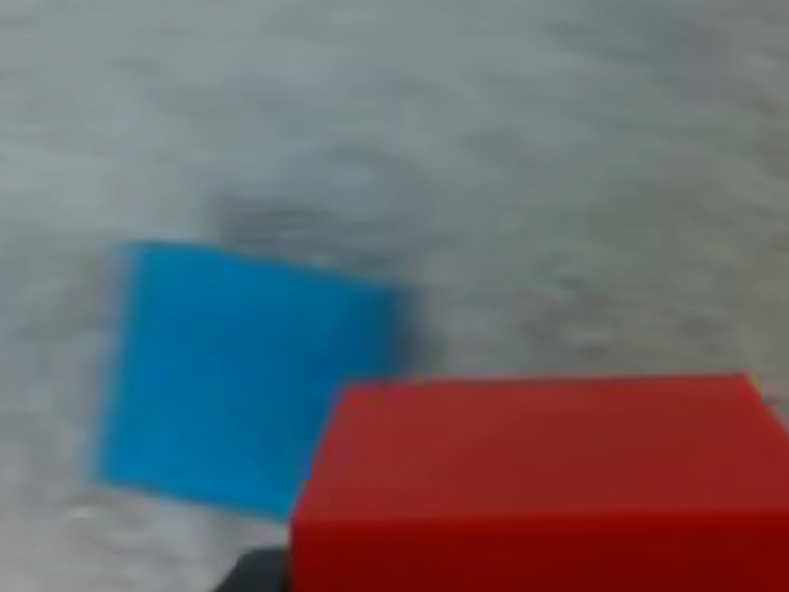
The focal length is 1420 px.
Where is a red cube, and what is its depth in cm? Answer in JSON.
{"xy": [567, 555], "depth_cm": 9.7}
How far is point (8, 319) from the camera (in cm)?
26.9
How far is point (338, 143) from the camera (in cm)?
26.4
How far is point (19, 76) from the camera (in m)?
0.270
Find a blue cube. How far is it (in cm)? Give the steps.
Location: (239, 375)
Endpoints: (226, 510), (278, 262)
Size in the image = √((278 − 226)² + (510 − 262)²) = 253 px
Actual size ≈ 4.5 cm
Depth = focal length × actual size ÷ size in the image = 1420 × 4.5 ÷ 253 = 25.3 cm
